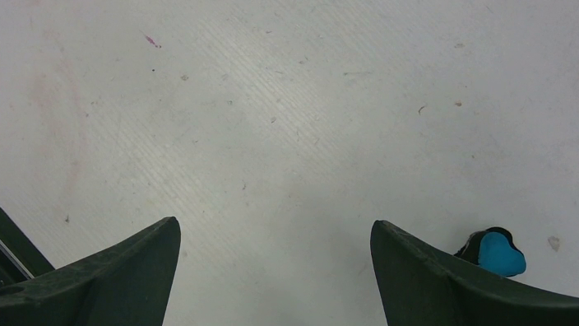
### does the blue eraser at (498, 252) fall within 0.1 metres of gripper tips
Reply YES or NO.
NO

